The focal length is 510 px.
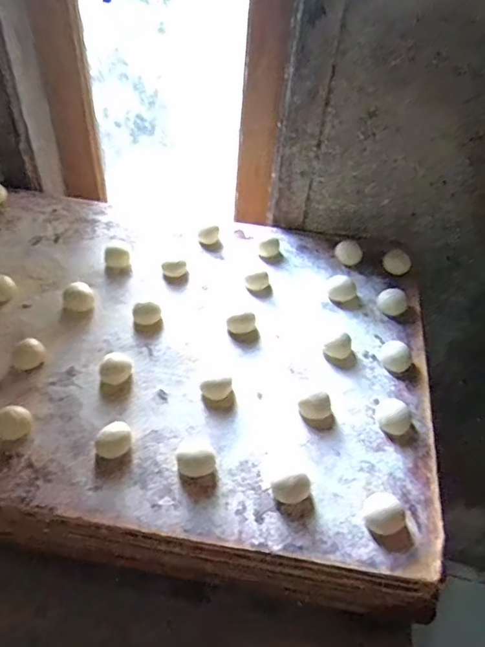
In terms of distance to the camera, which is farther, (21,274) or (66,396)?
(21,274)

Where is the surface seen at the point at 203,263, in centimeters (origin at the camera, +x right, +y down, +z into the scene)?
(-5.0, -7.6, 64.9)

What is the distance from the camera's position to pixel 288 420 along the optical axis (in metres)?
0.507

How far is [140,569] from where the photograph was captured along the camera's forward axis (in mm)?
523

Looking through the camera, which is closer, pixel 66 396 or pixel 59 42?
pixel 66 396

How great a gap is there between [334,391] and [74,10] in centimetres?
57.1

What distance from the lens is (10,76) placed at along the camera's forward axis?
2.080 ft

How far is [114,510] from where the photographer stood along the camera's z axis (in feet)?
1.445

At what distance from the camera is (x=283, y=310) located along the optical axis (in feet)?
1.984

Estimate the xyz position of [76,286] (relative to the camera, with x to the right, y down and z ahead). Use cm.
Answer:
(-19.0, -4.3, 58.5)

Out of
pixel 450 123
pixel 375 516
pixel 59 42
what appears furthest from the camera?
pixel 59 42

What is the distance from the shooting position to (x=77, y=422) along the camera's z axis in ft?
1.616

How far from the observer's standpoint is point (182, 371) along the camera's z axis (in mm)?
538

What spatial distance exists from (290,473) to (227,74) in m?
0.520

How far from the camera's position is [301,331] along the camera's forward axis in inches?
22.93

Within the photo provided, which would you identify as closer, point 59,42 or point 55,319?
point 55,319

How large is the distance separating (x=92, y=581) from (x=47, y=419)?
171mm

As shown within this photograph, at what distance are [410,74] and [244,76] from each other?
22.1 centimetres

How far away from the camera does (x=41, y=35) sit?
25.55 inches

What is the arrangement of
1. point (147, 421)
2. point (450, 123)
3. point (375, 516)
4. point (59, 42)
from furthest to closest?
point (59, 42) → point (450, 123) → point (147, 421) → point (375, 516)

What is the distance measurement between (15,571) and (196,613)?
0.601 ft

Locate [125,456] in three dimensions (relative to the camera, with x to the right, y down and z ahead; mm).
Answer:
(-108, 122, 471)

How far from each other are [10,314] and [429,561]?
0.490 metres
